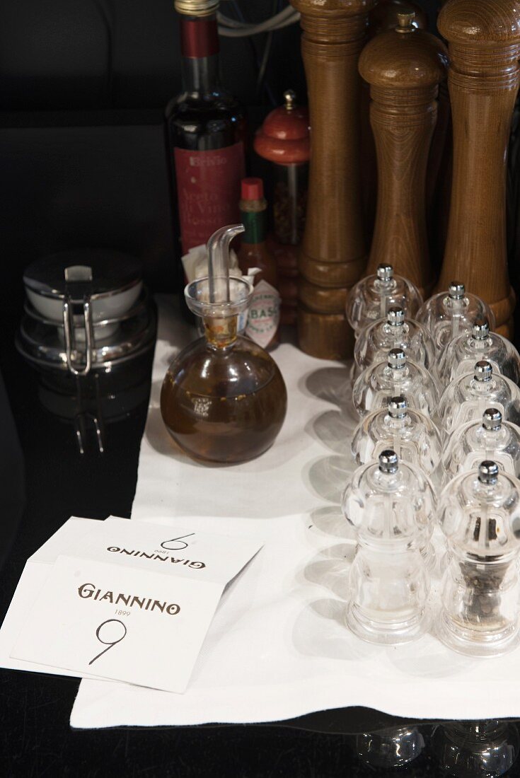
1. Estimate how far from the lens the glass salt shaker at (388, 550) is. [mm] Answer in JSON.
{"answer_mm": 960}
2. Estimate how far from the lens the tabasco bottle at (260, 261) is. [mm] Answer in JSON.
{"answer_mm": 1244}
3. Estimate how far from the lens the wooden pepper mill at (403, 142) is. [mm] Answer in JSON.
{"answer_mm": 1155}
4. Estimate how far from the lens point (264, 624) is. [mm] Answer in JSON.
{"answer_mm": 997}
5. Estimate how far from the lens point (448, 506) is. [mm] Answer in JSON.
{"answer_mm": 945}
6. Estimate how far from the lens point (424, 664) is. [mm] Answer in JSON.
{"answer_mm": 964}
